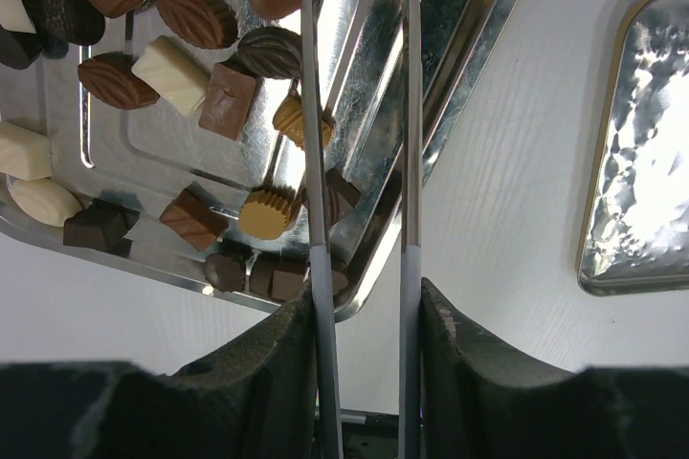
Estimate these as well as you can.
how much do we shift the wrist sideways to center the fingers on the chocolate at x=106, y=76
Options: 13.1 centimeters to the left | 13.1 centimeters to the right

13.1 centimeters to the left

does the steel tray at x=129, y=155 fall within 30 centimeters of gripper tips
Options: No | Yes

Yes

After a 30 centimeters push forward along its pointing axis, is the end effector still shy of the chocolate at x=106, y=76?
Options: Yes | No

No

